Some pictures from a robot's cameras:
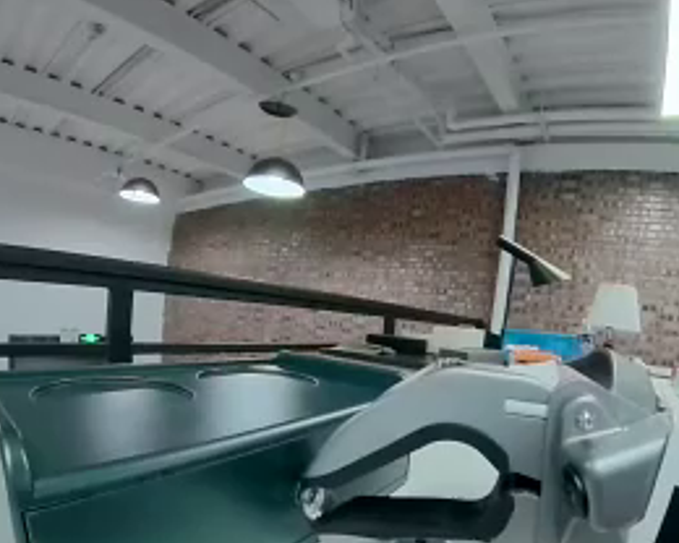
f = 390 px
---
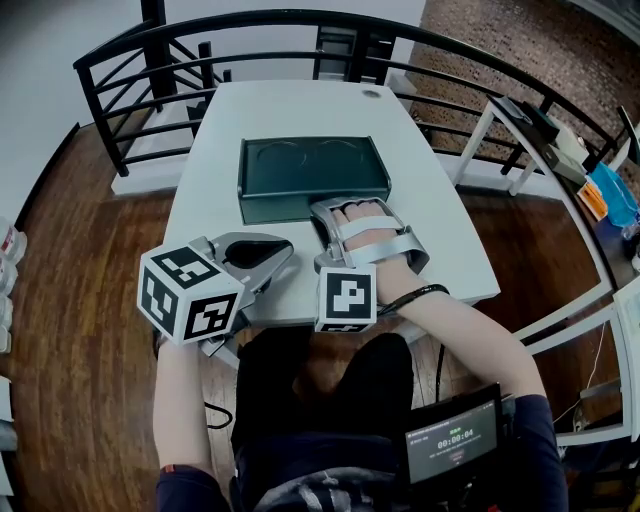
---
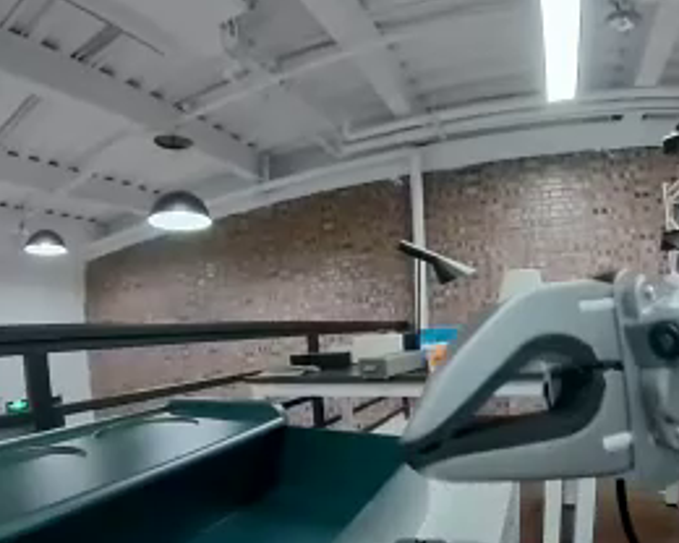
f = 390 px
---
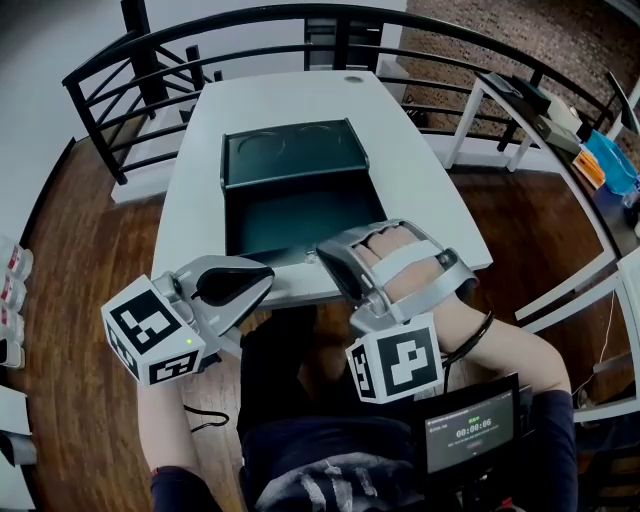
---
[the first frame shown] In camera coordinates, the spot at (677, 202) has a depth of 3.0 meters.
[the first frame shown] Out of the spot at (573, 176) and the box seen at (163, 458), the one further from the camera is the spot at (573, 176).
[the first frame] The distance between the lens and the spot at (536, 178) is 3.8 meters.
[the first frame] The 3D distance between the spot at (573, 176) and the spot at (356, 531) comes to 4.3 meters.
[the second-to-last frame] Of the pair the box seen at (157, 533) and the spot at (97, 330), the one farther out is the spot at (97, 330).
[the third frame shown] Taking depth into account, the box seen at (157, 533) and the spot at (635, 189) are 4.5 meters apart.
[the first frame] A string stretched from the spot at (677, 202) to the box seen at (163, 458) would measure 4.4 meters.
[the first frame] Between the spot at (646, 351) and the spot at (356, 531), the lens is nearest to the spot at (356, 531).
